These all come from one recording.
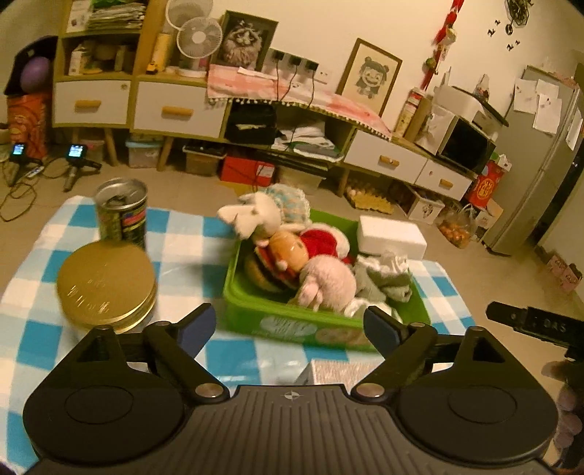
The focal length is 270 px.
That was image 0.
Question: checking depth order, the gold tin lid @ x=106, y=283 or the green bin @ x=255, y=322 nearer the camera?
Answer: From the camera's viewpoint, the closer of the gold tin lid @ x=106, y=283 and the green bin @ x=255, y=322 is the gold tin lid.

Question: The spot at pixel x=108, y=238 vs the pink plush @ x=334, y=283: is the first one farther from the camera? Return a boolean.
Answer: False

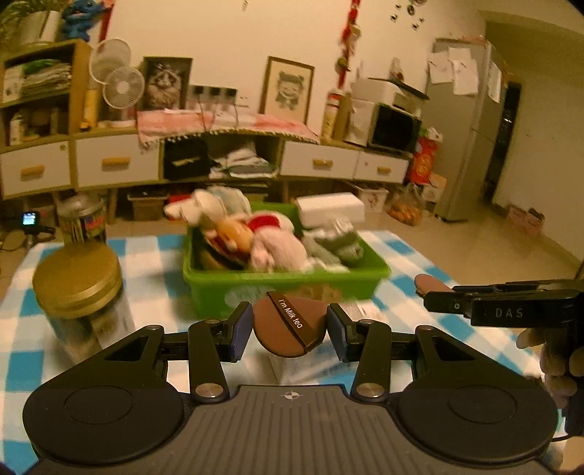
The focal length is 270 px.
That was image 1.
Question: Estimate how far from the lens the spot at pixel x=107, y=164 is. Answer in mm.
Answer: Seen from the camera, the spot at pixel x=107, y=164 lies at a depth of 875 millimetres.

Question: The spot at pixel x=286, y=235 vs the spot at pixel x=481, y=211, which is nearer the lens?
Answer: Checking the spot at pixel x=286, y=235 against the spot at pixel x=481, y=211, the one with less depth is the spot at pixel x=286, y=235.

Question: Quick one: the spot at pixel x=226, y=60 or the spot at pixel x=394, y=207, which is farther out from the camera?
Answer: In terms of distance to the camera, between the spot at pixel x=394, y=207 and the spot at pixel x=226, y=60 the larger belongs to the spot at pixel x=394, y=207.

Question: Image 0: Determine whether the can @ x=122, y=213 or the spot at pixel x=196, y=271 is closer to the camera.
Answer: Of the can @ x=122, y=213 and the spot at pixel x=196, y=271, nearest the camera position is the can @ x=122, y=213.

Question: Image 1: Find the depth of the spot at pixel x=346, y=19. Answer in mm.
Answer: From the lens, the spot at pixel x=346, y=19 is about 1233 millimetres away.

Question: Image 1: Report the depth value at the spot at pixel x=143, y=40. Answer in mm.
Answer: From the lens, the spot at pixel x=143, y=40 is about 857 millimetres away.

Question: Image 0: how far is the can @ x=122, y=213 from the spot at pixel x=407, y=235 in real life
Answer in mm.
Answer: The straight-line distance between the spot at pixel x=407, y=235 and the can @ x=122, y=213 is 367 millimetres.

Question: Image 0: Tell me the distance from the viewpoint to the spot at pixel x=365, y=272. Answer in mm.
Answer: The photo places the spot at pixel x=365, y=272 at a depth of 348 millimetres.

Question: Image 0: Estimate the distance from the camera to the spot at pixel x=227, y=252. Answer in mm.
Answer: The spot at pixel x=227, y=252 is at a depth of 386 millimetres.

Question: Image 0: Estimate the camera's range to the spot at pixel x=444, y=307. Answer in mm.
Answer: The camera sees the spot at pixel x=444, y=307 at a depth of 455 millimetres.

